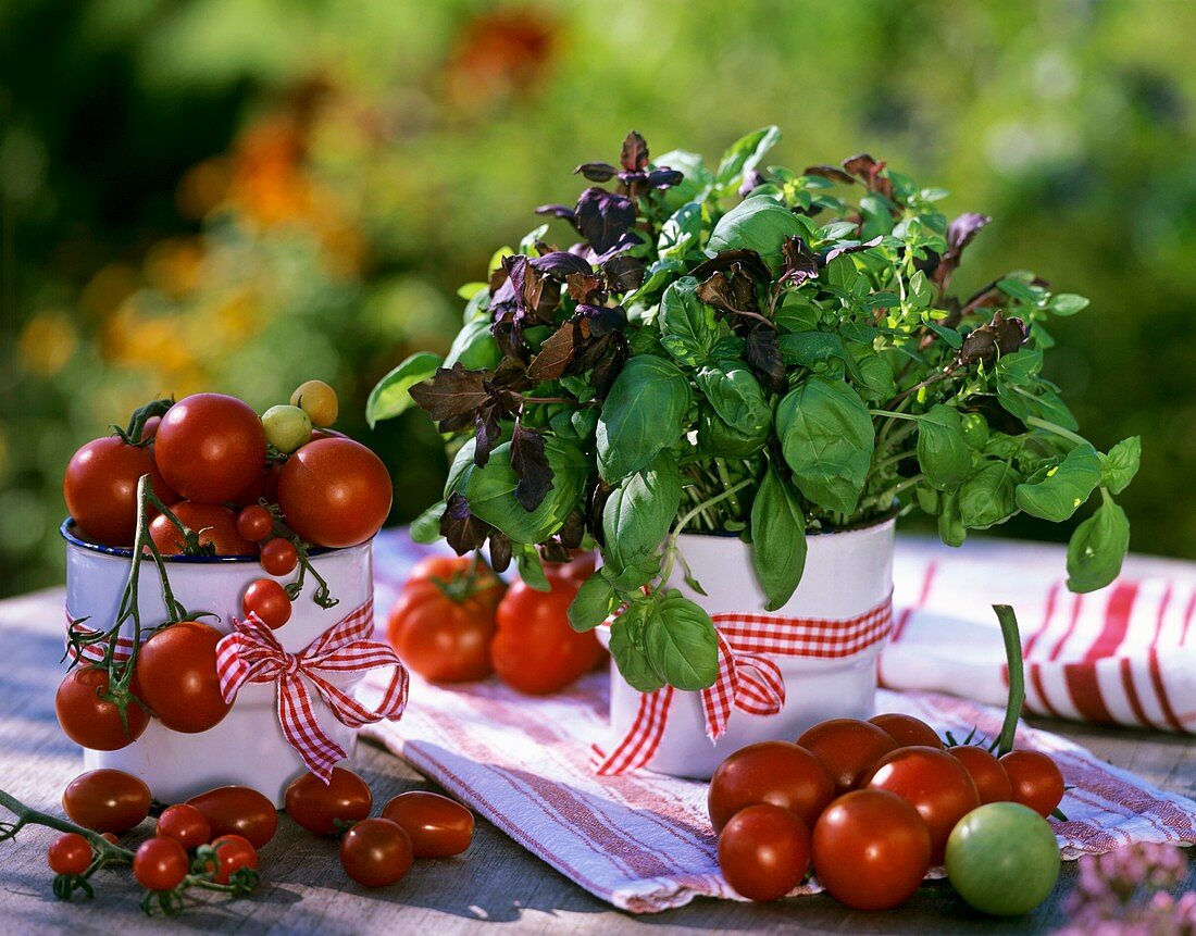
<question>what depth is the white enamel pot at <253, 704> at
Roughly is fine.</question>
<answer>About 965 millimetres from the camera.</answer>
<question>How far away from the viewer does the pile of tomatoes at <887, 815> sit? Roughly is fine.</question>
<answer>Looks like 868 millimetres.</answer>
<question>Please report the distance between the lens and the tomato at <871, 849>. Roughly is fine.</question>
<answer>864 millimetres or so.</answer>
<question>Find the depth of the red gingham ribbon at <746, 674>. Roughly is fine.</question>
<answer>It's 988 millimetres away.</answer>
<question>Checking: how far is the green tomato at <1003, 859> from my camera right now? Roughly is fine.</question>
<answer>It's roughly 860 millimetres from the lens.</answer>
